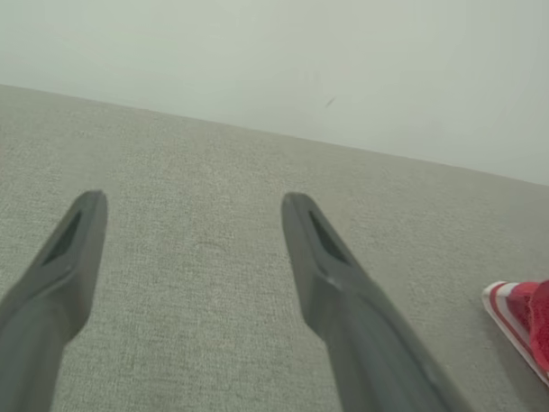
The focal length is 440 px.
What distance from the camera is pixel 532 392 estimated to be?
0.915ft

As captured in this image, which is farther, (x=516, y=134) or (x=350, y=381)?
(x=516, y=134)

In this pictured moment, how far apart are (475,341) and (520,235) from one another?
0.178m

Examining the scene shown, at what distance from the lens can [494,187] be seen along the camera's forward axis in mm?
542

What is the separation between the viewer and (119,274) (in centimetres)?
24.3

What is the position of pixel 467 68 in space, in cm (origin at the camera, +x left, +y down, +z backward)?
(-28.6, -20.8, -71.7)

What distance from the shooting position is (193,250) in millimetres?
277

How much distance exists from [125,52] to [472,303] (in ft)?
1.735

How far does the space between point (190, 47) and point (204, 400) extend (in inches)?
20.90

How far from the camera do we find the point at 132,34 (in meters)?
0.590

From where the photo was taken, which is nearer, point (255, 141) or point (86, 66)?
point (255, 141)

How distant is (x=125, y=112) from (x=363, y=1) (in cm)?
38.3

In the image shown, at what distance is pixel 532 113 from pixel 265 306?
0.695 metres

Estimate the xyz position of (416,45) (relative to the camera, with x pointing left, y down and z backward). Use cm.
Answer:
(-20.4, -23.6, -68.1)

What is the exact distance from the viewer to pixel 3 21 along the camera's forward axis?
21.38 inches

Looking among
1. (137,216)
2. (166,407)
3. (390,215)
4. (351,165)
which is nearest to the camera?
(166,407)

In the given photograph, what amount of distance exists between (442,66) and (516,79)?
0.123 m

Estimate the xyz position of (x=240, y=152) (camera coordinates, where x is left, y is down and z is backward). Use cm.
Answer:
(3.3, -5.2, -42.1)

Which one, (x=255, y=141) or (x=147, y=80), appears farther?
(x=147, y=80)

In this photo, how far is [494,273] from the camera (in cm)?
36.7

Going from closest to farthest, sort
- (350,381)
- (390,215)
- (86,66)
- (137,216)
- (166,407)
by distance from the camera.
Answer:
(350,381) → (166,407) → (137,216) → (390,215) → (86,66)

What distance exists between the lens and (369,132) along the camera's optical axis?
0.745 m

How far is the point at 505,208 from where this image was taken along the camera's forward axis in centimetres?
48.6
